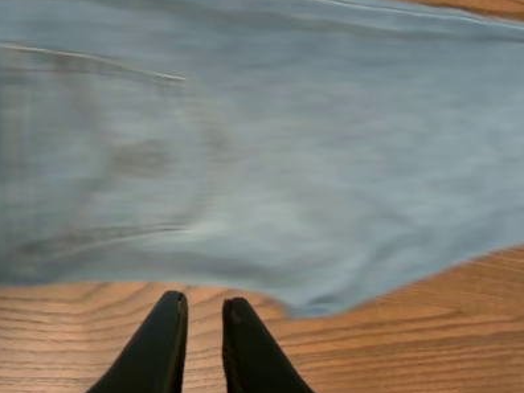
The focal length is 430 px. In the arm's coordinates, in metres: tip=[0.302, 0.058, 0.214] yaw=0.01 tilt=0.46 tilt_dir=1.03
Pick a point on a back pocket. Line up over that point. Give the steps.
Back pocket: pixel (110, 135)
Where the gripper would land: (129, 187)
Gap right in the picture ≈ -0.013 m
Gap up in the picture ≈ 0.037 m
Picture right, in the arm's axes = (cos(yaw), sin(yaw)) = (cos(0.01), sin(0.01)) = (1.000, 0.010)
Picture up, in the arm's axes = (-sin(yaw), cos(yaw)) = (-0.010, 1.000)
Move = gap right × picture right + gap up × picture up = -0.013 × (1.000, 0.010) + 0.037 × (-0.010, 1.000) = (-0.013, 0.037) m
Target = tip + move = (0.302, 0.058) + (-0.013, 0.037) = (0.289, 0.095) m
Length of the move = √((-0.013)² + 0.037²) = 0.039 m
Lined up before moving (within 0.02 m)? 0.039 ≥ 0.02, so no
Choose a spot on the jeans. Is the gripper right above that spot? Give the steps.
Jeans: pixel (81, 114)
Where the gripper would land: (129, 187)
Gap right in the picture ≈ -0.032 m
Gap up in the picture ≈ 0.051 m
Picture right, in the arm's axes = (cos(yaw), sin(yaw)) = (cos(0.01), sin(0.01)) = (1.000, 0.010)
Picture up, in the arm's axes = (-sin(yaw), cos(yaw)) = (-0.010, 1.000)
Move = gap right × picture right + gap up × picture up = -0.032 × (1.000, 0.010) + 0.051 × (-0.010, 1.000) = (-0.033, 0.051) m
Target = tip + move = (0.302, 0.058) + (-0.033, 0.051) = (0.269, 0.109) m
Length of the move = √((-0.033)² + 0.051²) = 0.061 m
Lined up (within 0.02 m)? 0.061 ≥ 0.02, so no
